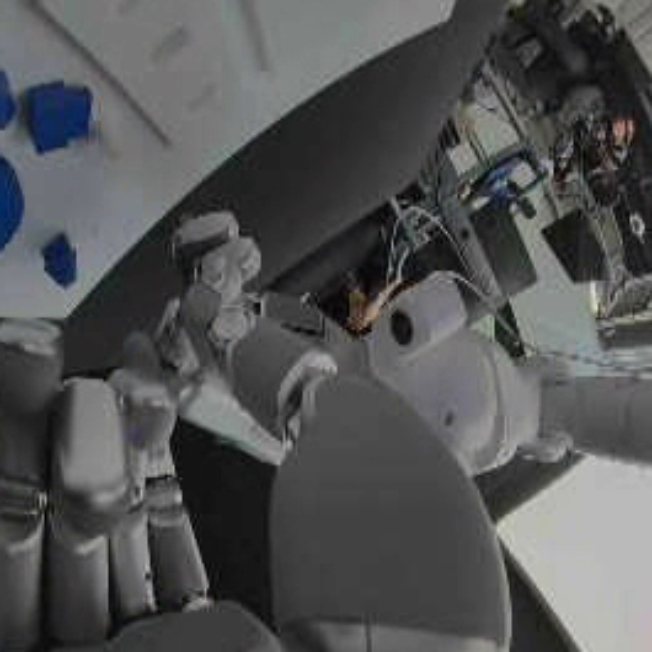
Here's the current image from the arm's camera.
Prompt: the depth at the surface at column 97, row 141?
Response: 0.134 m or so.

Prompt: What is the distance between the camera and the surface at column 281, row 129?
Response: The camera is 0.247 m from the surface at column 281, row 129.

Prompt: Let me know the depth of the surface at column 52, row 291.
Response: Looks like 0.190 m.

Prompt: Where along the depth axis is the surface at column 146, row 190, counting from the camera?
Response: The depth is 0.195 m.

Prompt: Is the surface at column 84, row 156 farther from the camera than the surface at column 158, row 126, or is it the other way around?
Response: The surface at column 158, row 126 is further.

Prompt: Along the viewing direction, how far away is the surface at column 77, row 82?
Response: Somewhere near 0.102 m.

